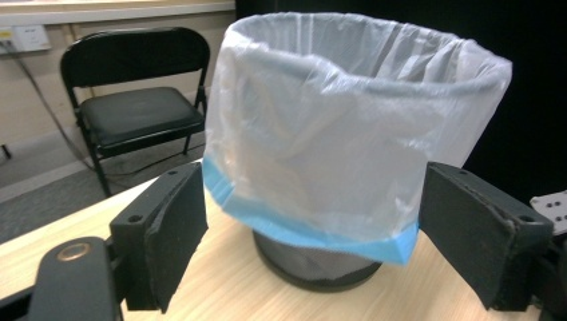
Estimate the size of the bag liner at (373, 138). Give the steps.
Real size ~ 22.4 cm
Opposite edges: (208, 108), (467, 156)
Apparent size = sqrt((467 - 208)**2 + (156 - 108)**2) = 263 px
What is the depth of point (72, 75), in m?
0.81
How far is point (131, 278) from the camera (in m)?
0.07
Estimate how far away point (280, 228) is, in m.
0.26
